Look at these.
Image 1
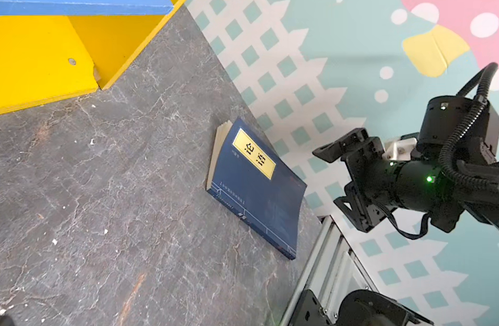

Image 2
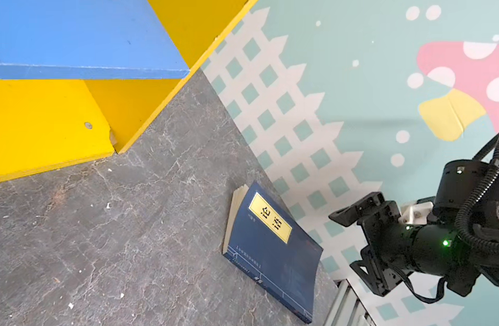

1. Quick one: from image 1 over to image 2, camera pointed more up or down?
up
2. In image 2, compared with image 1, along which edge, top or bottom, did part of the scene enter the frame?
top
